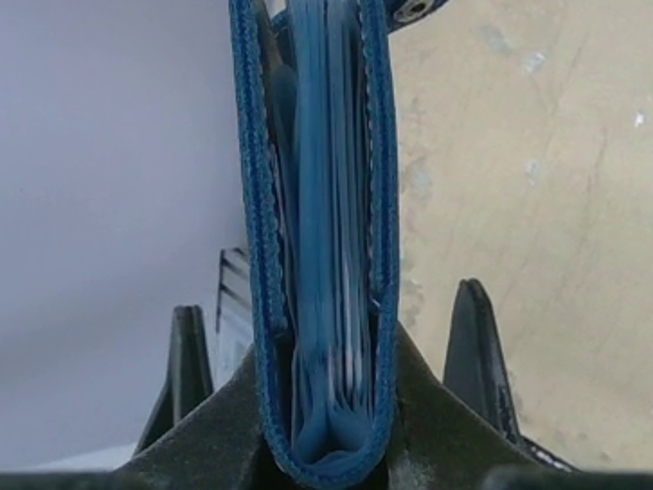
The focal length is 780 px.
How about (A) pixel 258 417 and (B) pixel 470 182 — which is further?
(B) pixel 470 182

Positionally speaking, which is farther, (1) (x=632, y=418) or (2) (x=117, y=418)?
(2) (x=117, y=418)

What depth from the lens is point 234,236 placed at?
0.87 metres

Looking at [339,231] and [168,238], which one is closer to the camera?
[339,231]

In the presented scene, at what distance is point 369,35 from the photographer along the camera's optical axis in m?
0.10

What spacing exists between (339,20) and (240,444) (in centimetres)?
5.3

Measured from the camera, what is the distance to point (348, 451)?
8.9 cm

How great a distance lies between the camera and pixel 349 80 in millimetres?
98

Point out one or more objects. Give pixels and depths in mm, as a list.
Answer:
- navy card holder (321, 164): 94 mm

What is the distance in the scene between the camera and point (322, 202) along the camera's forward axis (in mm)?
93

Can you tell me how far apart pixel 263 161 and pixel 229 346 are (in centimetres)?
79.1

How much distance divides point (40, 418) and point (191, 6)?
0.44 metres

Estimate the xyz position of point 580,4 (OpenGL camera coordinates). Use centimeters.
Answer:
(15.3, 14.5, -46.8)

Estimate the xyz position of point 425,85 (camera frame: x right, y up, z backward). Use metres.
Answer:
(0.074, 0.119, -0.586)

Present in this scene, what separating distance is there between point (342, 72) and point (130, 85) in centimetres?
69.5

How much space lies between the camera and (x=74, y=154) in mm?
742

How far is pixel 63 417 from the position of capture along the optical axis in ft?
2.68

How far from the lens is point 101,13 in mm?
719
